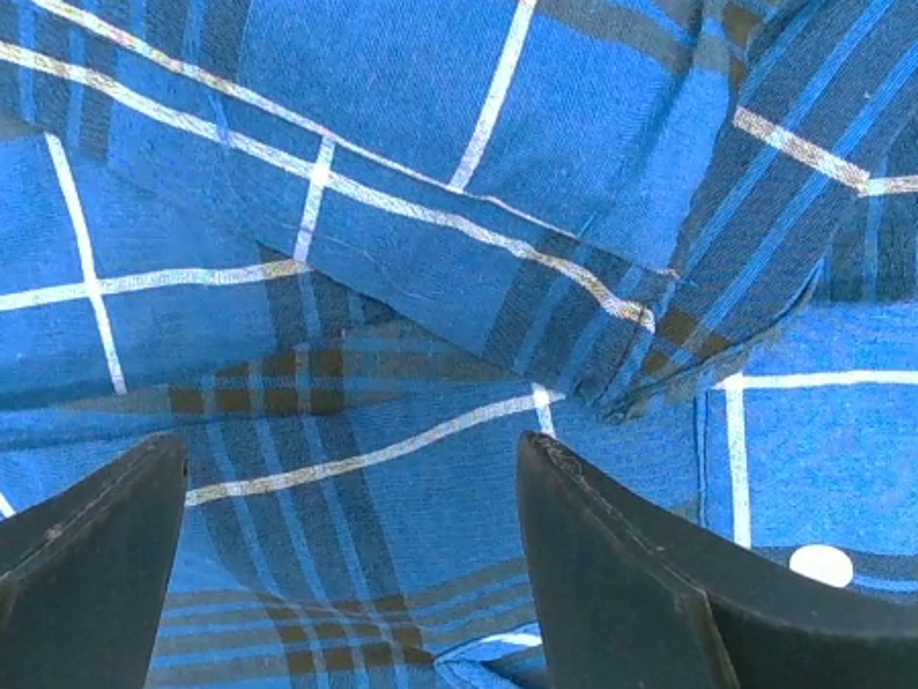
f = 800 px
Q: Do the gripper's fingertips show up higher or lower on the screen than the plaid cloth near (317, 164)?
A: Lower.
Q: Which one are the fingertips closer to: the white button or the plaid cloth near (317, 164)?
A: The plaid cloth.
